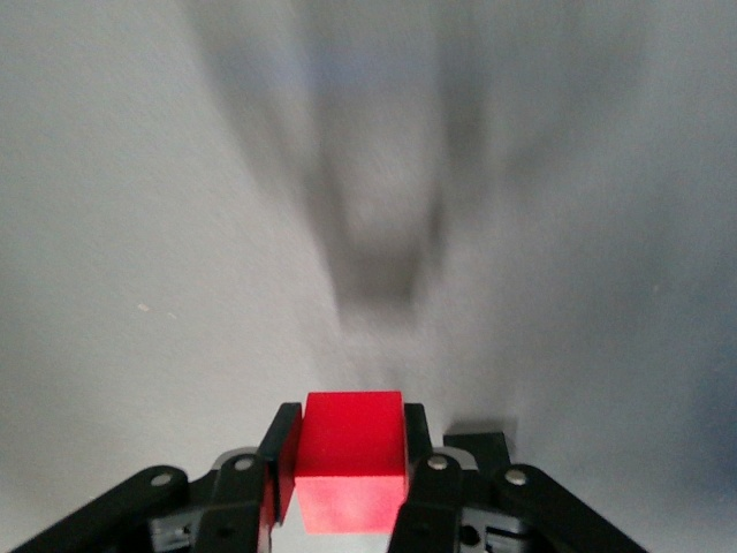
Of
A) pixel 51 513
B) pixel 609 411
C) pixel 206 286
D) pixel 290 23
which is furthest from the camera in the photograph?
pixel 51 513

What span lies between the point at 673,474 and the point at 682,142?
0.713 ft

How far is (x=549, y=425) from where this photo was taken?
0.249m

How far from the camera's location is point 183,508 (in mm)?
108

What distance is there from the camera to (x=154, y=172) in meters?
0.168

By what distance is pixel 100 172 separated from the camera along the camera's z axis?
16.8 cm

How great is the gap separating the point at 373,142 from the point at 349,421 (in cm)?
9.9

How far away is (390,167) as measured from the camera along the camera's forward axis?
0.166m

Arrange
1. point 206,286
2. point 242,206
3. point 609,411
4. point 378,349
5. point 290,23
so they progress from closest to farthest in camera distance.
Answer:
point 290,23 < point 242,206 < point 206,286 < point 378,349 < point 609,411

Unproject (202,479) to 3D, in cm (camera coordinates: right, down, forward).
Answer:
(-4.6, 5.5, 12.1)

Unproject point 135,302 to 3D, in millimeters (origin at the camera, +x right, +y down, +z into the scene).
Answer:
(-109, 11, 204)

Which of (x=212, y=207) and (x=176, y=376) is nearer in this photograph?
(x=212, y=207)

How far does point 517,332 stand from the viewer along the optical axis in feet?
0.693

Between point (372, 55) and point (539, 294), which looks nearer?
point (372, 55)

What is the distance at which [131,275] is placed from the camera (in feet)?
0.641

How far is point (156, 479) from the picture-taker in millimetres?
110

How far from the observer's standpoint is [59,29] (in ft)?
0.463

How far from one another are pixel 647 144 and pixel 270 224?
14.5 cm

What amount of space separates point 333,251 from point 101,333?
0.124 metres

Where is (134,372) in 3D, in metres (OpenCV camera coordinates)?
(-0.123, 0.049, 0.230)

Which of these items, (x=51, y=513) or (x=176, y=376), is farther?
(x=51, y=513)

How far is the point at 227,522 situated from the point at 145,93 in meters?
0.138

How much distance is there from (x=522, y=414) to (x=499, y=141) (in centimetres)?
15.4
